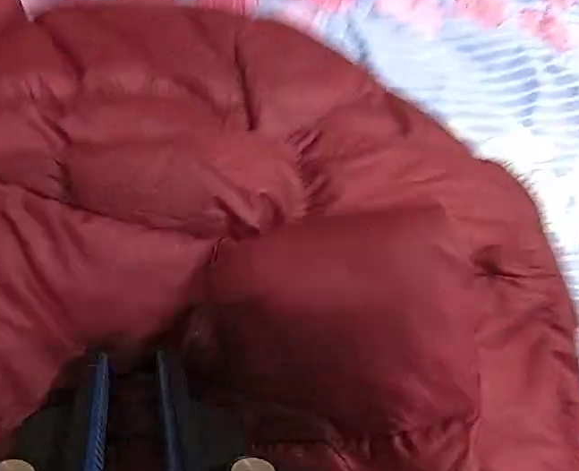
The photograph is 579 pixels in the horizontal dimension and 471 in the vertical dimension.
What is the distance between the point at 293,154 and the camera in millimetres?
158

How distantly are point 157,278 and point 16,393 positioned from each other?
0.044m

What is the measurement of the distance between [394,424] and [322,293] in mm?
33

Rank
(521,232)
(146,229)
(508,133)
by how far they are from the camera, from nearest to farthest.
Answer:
(146,229)
(521,232)
(508,133)

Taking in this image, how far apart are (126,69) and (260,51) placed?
0.046m

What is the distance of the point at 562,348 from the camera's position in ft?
0.460

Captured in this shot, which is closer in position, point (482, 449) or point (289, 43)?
point (482, 449)

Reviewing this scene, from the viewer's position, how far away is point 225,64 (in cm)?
17.5

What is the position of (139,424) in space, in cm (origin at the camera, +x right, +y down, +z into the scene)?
(-3.2, 4.2, 11.4)

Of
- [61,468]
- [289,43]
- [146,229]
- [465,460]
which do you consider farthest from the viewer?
[289,43]

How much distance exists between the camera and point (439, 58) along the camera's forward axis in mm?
263

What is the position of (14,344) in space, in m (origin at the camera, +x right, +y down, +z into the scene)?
(-0.064, 0.027, 0.119)

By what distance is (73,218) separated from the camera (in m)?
0.132

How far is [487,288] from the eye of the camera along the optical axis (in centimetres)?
14.6

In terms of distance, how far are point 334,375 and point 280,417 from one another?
15 millimetres

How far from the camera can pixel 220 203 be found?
141 mm

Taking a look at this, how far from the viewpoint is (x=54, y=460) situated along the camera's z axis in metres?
0.075

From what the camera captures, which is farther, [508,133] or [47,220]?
[508,133]

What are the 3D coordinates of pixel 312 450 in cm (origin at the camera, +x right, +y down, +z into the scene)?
(0.7, 4.6, 11.4)

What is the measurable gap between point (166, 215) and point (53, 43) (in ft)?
0.283

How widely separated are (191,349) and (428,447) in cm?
5.9

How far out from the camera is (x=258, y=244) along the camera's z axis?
130 mm

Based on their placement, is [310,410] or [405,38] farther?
[405,38]
